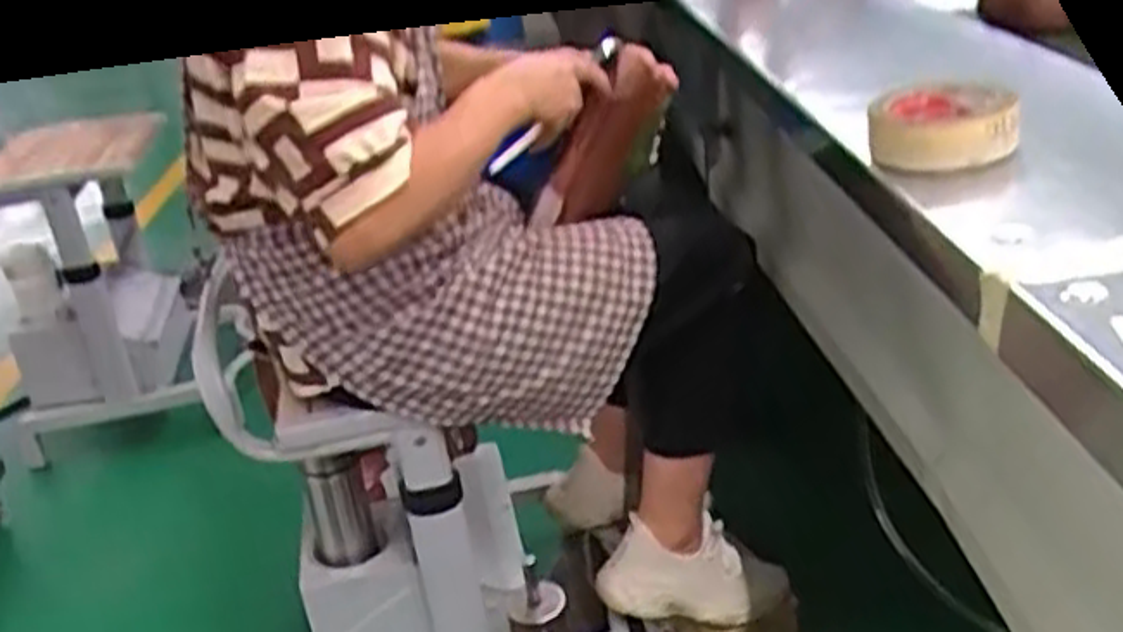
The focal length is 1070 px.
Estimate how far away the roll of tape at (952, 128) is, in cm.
78.9
